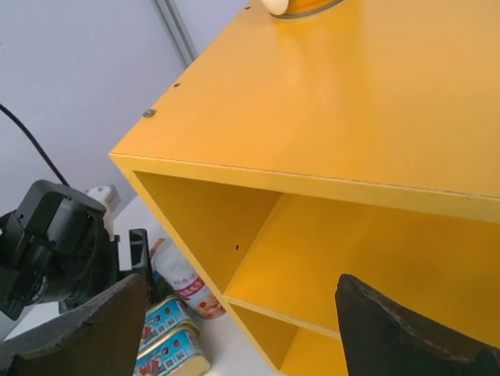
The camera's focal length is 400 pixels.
I want to know how far the tin seen at (173, 361) is from the camera. I need it in cm.
48.0 cm.
Is the tin seen at (173, 361) located at the right of the gripper, in this picture? Write 1 for yes and 0 for no.
0
